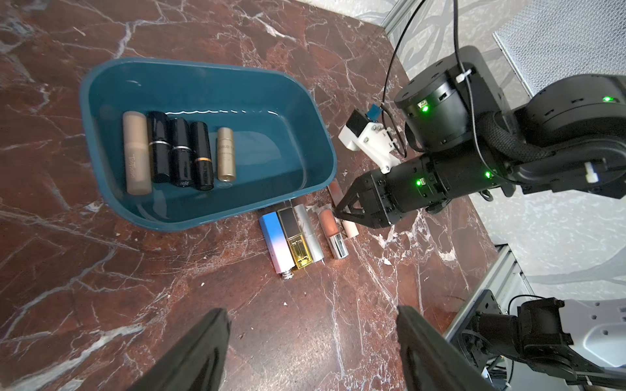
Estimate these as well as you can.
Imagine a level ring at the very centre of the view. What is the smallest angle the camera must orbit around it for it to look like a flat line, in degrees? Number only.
53

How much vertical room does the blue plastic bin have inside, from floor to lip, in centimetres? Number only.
6.3

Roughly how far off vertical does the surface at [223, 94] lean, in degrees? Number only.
8

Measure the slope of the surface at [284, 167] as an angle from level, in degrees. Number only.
1

